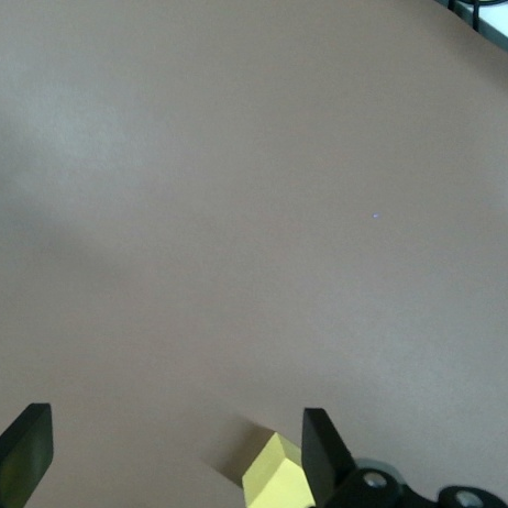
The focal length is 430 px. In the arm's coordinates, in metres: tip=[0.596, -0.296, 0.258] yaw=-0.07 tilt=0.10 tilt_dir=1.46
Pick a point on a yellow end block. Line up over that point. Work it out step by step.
Yellow end block: pixel (278, 484)
Going straight down, the gripper lands at: (194, 333)
Error right in the image ~ 0.072 m
Error up in the image ~ -0.123 m
Image right, in the arm's axes = (cos(yaw), sin(yaw)) = (cos(-0.07), sin(-0.07)) = (0.998, -0.070)
Image up, in the arm's axes = (-sin(yaw), cos(yaw)) = (0.070, 0.998)
Move = error right * image right + error up * image up = 0.072 * (0.998, -0.070) + (-0.123) * (0.070, 0.998) = (0.063, -0.128) m
Goal = tip + move = (0.596, -0.296) + (0.063, -0.128) = (0.659, -0.424) m
Distance to move = sqrt(0.063**2 + (-0.128)**2) = 0.143 m
Already lined up (within 0.02 m)? 0.143 >= 0.02, so no
